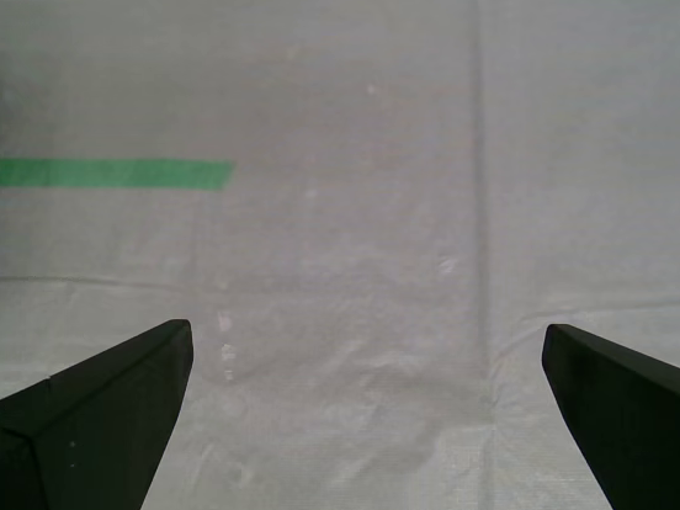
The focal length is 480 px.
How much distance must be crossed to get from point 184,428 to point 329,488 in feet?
0.311

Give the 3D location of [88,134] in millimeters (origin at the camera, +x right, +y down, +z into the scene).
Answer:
(-165, -79, 306)

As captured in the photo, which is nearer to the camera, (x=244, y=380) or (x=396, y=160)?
(x=244, y=380)

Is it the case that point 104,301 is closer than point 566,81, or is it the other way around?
point 104,301

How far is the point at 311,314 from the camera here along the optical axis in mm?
298

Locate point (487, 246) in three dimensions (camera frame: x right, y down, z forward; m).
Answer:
(0.095, -0.005, 0.309)

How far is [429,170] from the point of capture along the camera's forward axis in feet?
1.028

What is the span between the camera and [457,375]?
29.7 centimetres

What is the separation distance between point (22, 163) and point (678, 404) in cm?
35.4

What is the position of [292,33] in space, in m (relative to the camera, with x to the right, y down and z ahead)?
(-0.032, -0.150, 0.321)

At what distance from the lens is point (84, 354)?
288 millimetres

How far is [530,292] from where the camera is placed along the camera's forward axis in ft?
1.004

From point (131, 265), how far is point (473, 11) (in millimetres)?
286

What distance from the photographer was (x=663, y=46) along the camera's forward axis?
1.092 ft

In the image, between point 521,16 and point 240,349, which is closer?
point 240,349

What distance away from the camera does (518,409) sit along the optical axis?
0.297m

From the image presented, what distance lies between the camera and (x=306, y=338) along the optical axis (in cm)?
29.6

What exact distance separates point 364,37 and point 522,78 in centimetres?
11.1

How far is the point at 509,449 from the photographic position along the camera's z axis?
0.962 ft

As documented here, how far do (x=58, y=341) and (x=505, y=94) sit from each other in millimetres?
330

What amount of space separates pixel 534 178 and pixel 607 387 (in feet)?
0.835
